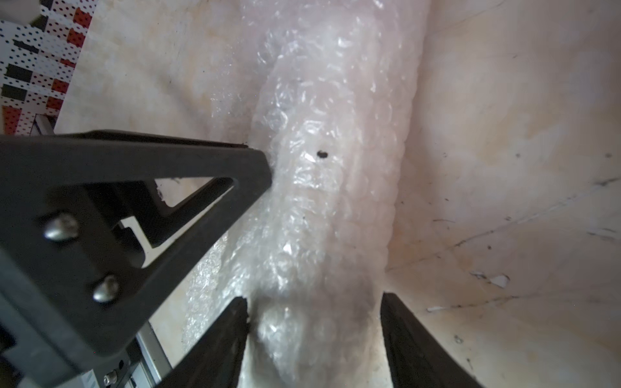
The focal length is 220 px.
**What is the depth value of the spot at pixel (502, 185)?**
107 mm

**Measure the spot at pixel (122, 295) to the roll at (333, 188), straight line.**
82 mm

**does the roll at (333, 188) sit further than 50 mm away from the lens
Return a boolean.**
True

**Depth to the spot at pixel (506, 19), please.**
108 mm

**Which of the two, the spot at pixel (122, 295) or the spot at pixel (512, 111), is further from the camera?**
The spot at pixel (512, 111)

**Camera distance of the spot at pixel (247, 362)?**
89 mm

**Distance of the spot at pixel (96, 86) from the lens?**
302 mm

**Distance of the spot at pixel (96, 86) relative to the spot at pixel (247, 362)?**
401 mm

